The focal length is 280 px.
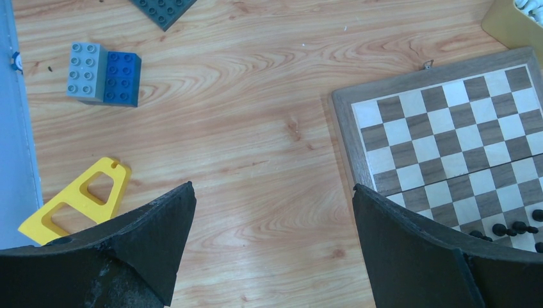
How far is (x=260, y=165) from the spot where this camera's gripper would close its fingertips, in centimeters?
20.9

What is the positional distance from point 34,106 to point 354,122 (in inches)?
15.83

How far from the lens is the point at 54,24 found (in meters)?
0.35

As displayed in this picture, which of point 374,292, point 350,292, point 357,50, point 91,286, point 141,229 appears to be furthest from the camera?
point 357,50

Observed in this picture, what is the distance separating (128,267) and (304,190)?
0.29 meters

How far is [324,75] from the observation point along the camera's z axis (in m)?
0.37

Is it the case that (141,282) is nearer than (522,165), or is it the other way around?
(141,282)

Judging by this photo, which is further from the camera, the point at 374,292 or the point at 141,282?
the point at 374,292

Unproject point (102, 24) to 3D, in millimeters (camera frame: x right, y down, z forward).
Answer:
(-228, -172, 358)

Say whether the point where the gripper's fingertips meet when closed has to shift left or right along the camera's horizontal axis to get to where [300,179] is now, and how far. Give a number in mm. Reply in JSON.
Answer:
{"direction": "right", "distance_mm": 33}

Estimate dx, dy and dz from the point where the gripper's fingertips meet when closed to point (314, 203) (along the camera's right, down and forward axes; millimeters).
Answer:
(50, 43, 209)

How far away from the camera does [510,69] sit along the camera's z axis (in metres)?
0.37

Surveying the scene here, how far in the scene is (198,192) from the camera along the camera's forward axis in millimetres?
350

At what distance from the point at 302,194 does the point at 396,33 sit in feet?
0.85

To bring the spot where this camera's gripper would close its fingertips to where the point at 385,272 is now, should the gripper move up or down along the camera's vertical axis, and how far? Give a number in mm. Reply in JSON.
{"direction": "down", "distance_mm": 27}

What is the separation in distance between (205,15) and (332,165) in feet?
0.86

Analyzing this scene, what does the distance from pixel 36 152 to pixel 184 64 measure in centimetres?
21.3

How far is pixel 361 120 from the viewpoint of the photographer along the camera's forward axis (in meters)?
0.35

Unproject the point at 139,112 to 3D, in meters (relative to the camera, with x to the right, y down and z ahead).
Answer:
(-0.176, -0.056, 0.353)

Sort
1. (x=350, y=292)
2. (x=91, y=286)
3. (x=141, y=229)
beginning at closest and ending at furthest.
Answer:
(x=91, y=286) → (x=141, y=229) → (x=350, y=292)

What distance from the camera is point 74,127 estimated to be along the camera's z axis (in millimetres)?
345

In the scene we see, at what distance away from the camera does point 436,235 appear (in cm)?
8.3

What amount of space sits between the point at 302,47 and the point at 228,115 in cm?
13.6

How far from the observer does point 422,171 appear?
1.134 feet

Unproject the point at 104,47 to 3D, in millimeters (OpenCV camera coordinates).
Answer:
(-223, -142, 356)

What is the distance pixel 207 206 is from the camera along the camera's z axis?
0.35m
